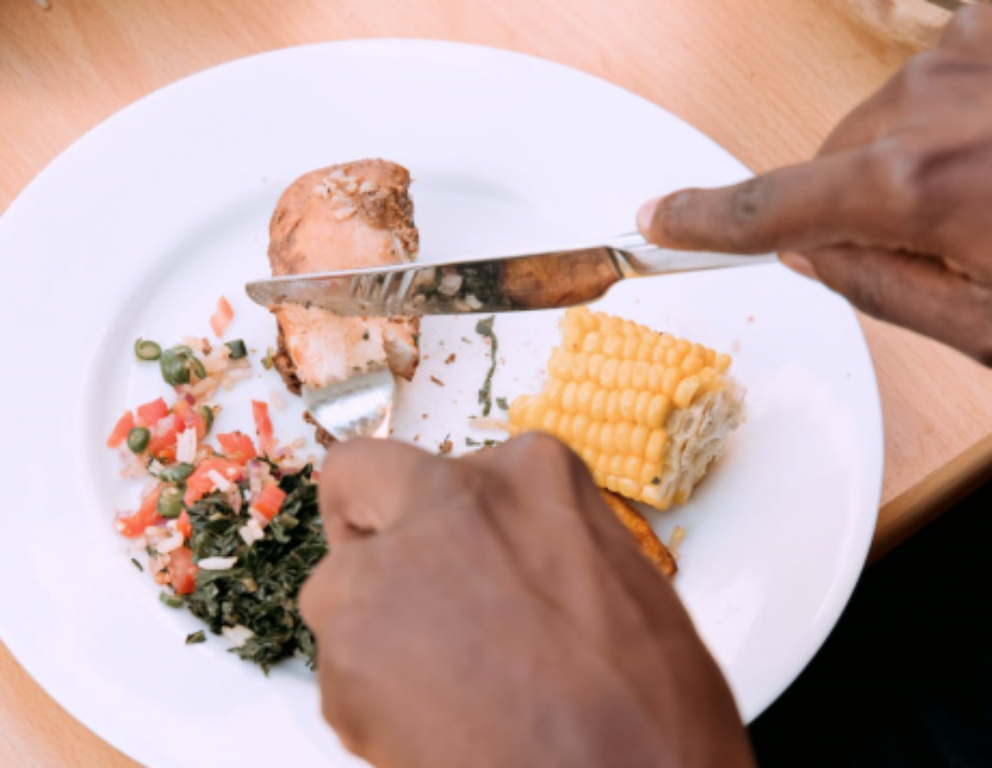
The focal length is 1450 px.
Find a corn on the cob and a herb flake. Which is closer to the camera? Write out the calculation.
Corn on the cob: at (635, 406), depth ≈ 43.5 cm
Herb flake: at (492, 357), depth ≈ 48.0 cm
Depths: 43.5 < 48.0
Closer to the camera: corn on the cob
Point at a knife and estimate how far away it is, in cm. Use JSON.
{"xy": [488, 281], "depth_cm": 43.7}
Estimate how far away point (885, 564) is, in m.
0.50
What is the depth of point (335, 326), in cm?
46.4
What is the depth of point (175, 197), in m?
0.49
